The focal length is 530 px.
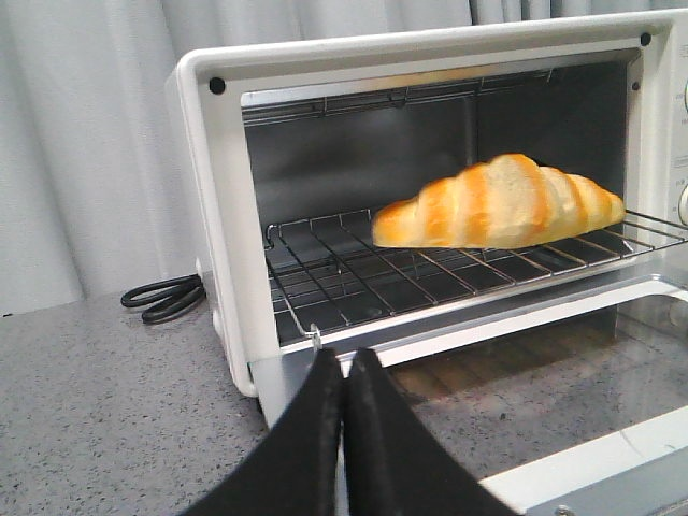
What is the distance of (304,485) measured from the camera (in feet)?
0.214

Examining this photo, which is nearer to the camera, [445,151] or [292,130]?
[292,130]

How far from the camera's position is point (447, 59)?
292 mm

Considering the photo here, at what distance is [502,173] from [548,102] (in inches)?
6.30

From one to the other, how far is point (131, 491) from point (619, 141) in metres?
0.370

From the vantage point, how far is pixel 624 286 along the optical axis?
13.31 inches

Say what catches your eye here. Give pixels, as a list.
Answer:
- rack [430, 275]
- black power cord [165, 298]

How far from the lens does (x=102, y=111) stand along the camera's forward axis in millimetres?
531

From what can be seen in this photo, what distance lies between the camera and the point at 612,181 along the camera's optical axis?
385 millimetres

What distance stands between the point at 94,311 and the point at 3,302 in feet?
0.309

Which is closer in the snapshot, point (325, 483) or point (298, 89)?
point (325, 483)

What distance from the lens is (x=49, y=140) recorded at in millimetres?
526

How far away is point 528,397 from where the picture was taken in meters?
0.297

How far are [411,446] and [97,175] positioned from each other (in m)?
0.545

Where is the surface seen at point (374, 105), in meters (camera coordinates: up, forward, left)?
(0.096, 0.388, -0.022)

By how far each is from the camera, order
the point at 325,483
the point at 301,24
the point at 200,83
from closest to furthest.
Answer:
1. the point at 325,483
2. the point at 200,83
3. the point at 301,24

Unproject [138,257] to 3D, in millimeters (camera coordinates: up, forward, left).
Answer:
(-23, 576, 223)

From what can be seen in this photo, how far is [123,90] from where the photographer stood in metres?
0.528
